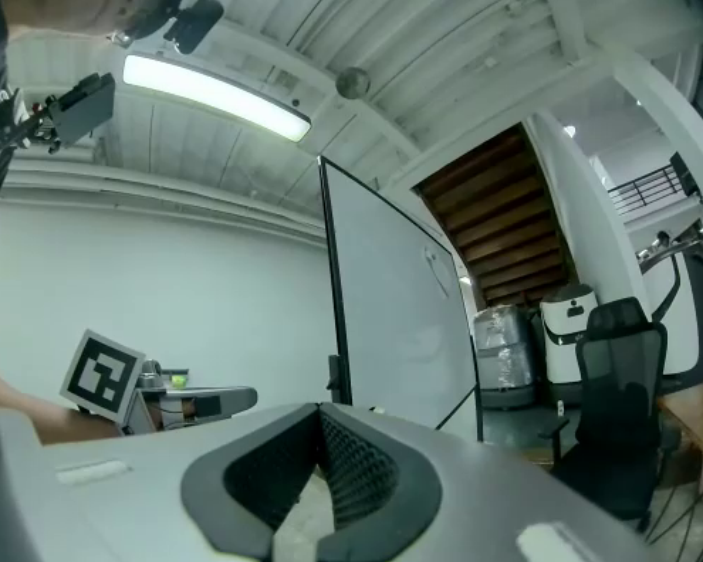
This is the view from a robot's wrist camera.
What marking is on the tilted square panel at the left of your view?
It has a black and white blocky marker pattern, like a fiducial tag.
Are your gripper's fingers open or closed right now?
Closed, with the tips touching
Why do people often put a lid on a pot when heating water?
A lid traps heat and steam, so the water boils faster.
Work out how far the spot at pixel (433, 287) is from the camera's viewpoint. (Unit: inches) A rough figure will do.
37
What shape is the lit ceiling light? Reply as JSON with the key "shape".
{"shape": "long rectangle, looking slightly curved"}
Camera distance of the spot at pixel (310, 500)? (Unit: inches) A rough figure will do.
44
Along the viewing direction, how far away is the whiteboard at (396, 310)? (Unit: inches) A rough figure will do.
25
Along the viewing direction, how far away is the spot at pixel (273, 359)? (Unit: inches) A rough figure will do.
78
